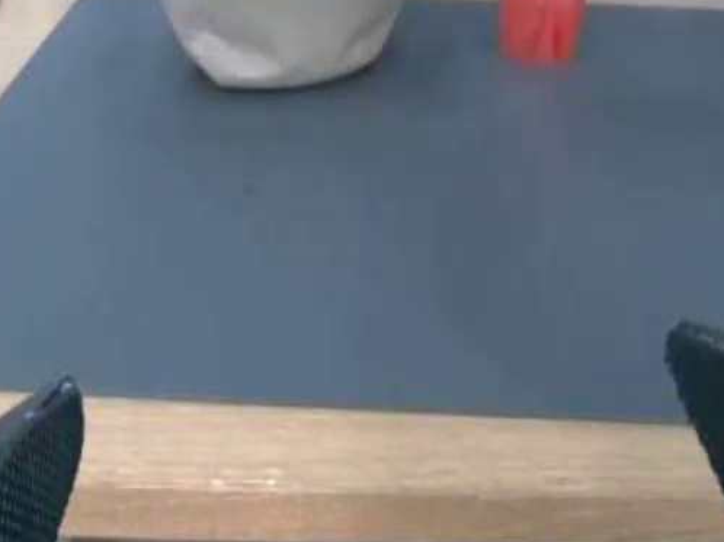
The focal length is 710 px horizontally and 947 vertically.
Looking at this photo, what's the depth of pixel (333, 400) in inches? about 10.8 inches
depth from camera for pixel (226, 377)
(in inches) about 10.9 inches
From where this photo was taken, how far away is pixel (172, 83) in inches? about 18.5 inches
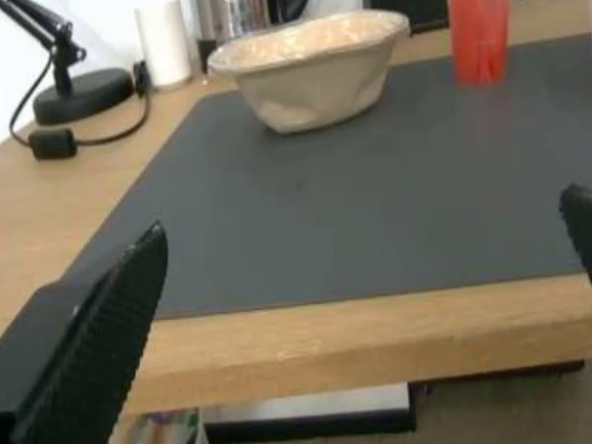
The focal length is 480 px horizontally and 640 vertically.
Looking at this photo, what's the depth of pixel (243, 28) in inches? about 29.2 inches
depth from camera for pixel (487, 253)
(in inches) about 11.3 inches
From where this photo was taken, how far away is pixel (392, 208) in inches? about 13.7 inches
